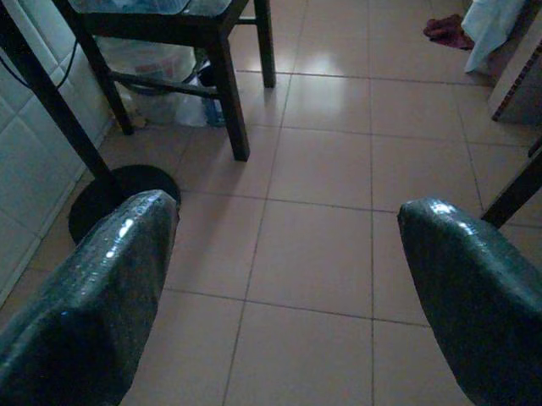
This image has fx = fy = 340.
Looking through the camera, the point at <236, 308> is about 0.778m away.
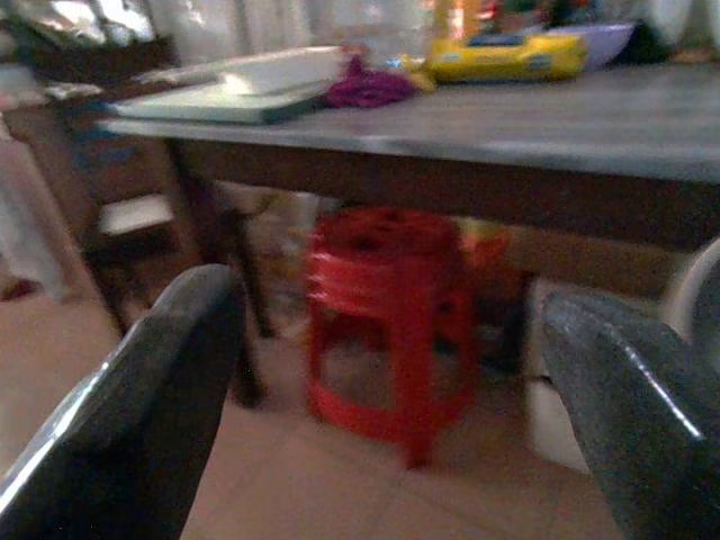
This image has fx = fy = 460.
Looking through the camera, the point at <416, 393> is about 0.869m away.
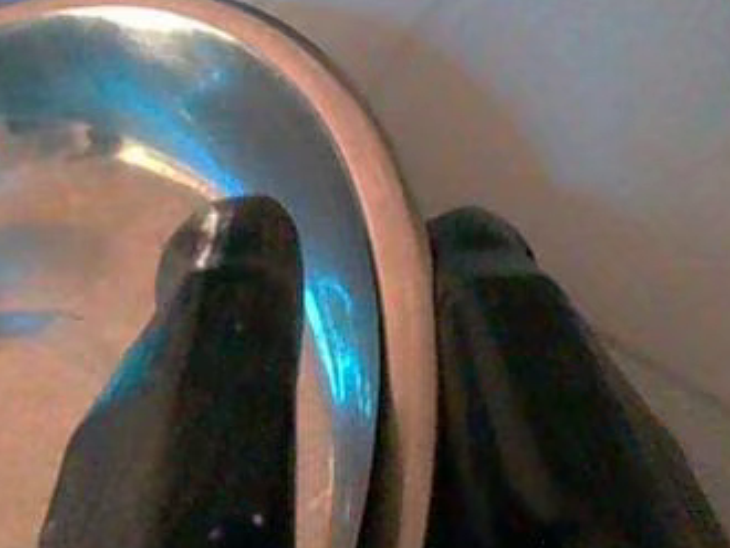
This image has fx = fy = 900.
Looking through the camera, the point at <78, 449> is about 0.069m away.
